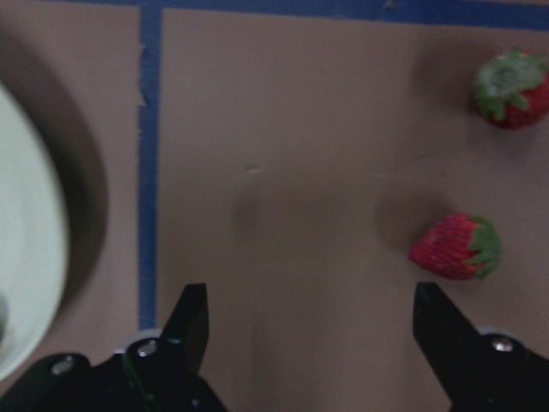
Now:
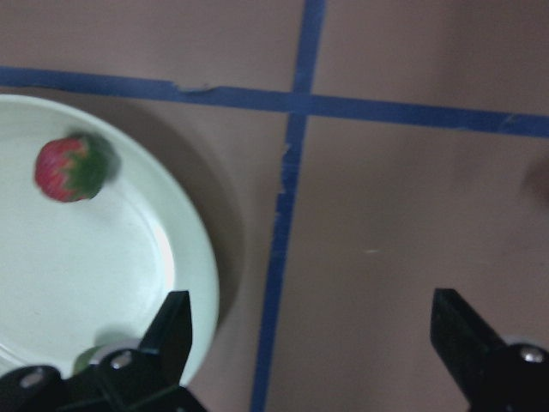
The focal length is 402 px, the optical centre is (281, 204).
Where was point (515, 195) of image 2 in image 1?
[405, 94]
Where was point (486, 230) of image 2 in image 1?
[377, 138]
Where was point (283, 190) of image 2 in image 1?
[143, 102]
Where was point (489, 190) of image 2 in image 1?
[375, 90]
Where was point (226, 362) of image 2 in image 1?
[104, 317]
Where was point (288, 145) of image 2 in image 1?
[144, 46]
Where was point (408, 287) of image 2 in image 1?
[299, 212]
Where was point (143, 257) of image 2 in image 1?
out of view
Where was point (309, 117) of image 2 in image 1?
[164, 10]
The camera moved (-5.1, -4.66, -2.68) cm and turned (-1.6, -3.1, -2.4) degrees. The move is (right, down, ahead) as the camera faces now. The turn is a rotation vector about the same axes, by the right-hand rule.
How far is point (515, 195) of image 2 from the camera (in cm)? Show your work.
Match in image 1: (405, 94)
Lens distortion: small
With the camera's turn undone = (405, 94) rotated by (1.6, 3.1, 2.4) degrees = (435, 86)
Shift in y = 86 − 195 = -109 px
Pixels from centre = 86 − 204 = -118 px
Depth = (focal length × move down − pixels from centre × move ahead) / shift = (402 × (-4.66) − (-118) × (-2.68)) / (-109) = (-1873.32 − 316.24) / (-109) = -2189.56 / (-109) = 20.1 cm
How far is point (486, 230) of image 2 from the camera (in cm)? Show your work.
Match in image 1: (377, 138)
Lens distortion: small
With the camera's turn undone = (377, 138) rotated by (1.6, 3.1, 2.4) degrees = (404, 130)
Shift in y = 130 − 230 = -100 px
Pixels from centre = 130 − 204 = -74 px
Depth = (focal length × move down − pixels from centre × move ahead) / shift = (402 × (-4.66) − (-74) × (-2.68)) / (-100) = (-1873.32 − 198.32) / (-100) = -2071.64 / (-100) = 20.7 cm
